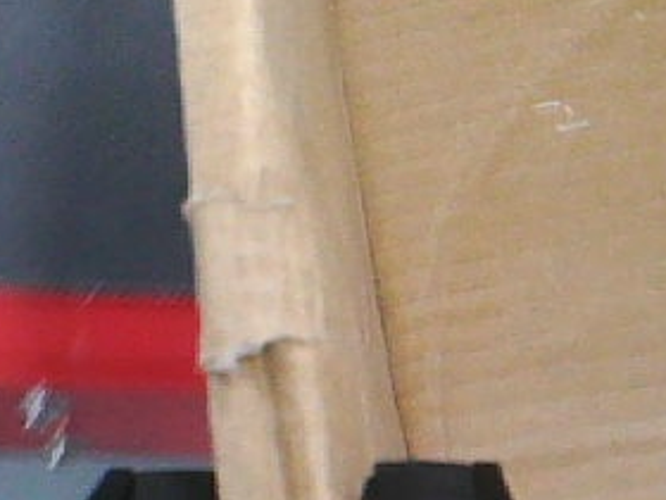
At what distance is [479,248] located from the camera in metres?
0.308

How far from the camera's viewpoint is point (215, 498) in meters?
0.101

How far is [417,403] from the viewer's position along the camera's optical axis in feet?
0.949

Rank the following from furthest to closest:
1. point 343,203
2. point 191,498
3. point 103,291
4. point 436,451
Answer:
point 103,291 → point 436,451 → point 343,203 → point 191,498

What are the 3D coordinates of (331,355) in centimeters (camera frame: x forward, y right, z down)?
(10.7, 0.0, 1.0)

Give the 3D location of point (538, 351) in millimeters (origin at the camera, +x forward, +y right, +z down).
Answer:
(296, 51, 25)

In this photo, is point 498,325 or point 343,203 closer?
point 343,203

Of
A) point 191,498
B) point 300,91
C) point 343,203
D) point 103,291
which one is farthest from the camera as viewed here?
point 103,291

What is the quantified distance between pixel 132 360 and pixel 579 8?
7.94 inches

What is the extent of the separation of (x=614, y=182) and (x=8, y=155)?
0.941 feet

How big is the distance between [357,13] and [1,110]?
0.231 meters

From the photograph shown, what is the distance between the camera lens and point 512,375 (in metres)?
0.294

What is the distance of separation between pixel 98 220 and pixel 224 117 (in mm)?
370

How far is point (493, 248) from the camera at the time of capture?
0.307 meters

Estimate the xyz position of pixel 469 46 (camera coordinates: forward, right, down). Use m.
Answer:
(0.331, 0.038, -0.057)

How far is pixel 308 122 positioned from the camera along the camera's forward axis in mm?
133

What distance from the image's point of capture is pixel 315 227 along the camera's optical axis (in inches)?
4.49

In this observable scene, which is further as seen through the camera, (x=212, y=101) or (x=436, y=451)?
(x=436, y=451)

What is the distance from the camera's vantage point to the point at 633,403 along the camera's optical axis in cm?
29.1

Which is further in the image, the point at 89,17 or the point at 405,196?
the point at 89,17

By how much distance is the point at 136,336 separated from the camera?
16.82 inches

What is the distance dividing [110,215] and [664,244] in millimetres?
238
